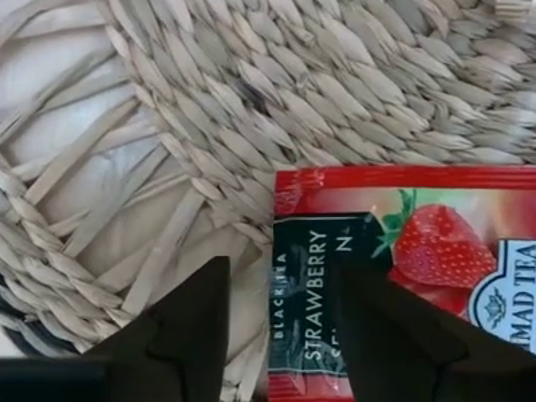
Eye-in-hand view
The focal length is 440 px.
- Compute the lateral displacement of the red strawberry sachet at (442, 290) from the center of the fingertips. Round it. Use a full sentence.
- Compared with the fingertips, the red strawberry sachet at (442, 290) sits off to the side by 4cm right.
